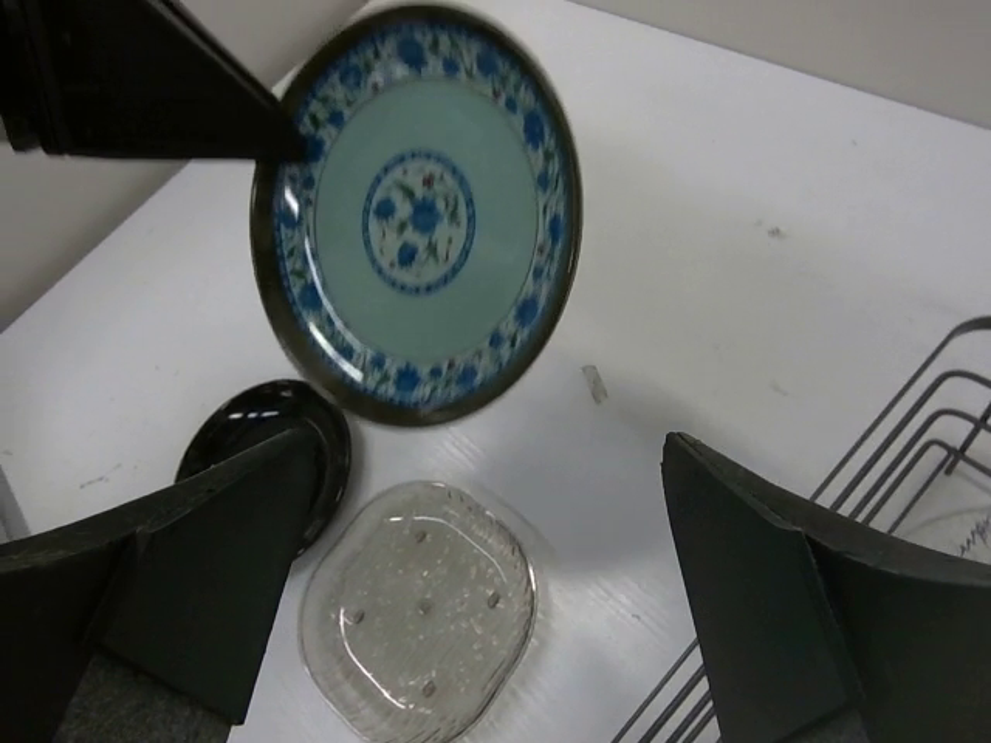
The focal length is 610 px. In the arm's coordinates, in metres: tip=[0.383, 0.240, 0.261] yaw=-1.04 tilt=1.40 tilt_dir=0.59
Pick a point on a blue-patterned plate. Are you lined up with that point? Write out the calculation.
Blue-patterned plate: at (414, 248)
Where the gripper would land, going straight down: (615, 599)
Gap right in the picture: about -0.041 m
Gap up in the picture: about 0.097 m
Picture right, in the arm's axes = (cos(yaw), sin(yaw)) = (cos(-1.04), sin(-1.04)) = (0.506, -0.862)
Picture up, in the arm's axes = (-sin(yaw), cos(yaw)) = (0.862, 0.506)
Move = gap right * picture right + gap up * picture up = -0.041 * (0.506, -0.862) + 0.097 * (0.862, 0.506) = (0.063, 0.084) m
New position = tip + move = (0.383, 0.240) + (0.063, 0.084) = (0.446, 0.324) m
Distance to move = sqrt(0.063^2 + 0.084^2) = 0.105 m
Lined up (within 0.02 m)? 0.105 >= 0.02, so no
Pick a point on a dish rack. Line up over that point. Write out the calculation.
Dish rack: at (931, 434)
Where the gripper would land, going straight down: (615, 599)
Gap right in the picture: about 0.185 m
Gap up in the picture: about 0.080 m
Picture right, in the arm's axes = (cos(yaw), sin(yaw)) = (cos(-1.04), sin(-1.04)) = (0.506, -0.862)
Picture up, in the arm's axes = (-sin(yaw), cos(yaw)) = (0.862, 0.506)
Move = gap right * picture right + gap up * picture up = 0.185 * (0.506, -0.862) + 0.080 * (0.862, 0.506) = (0.163, -0.119) m
New position = tip + move = (0.383, 0.240) + (0.163, -0.119) = (0.546, 0.121) m
Distance to move = sqrt(0.163^2 + (-0.119)^2) = 0.202 m
Lined up to begin with (within 0.02 m)? 0.202 >= 0.02, so no
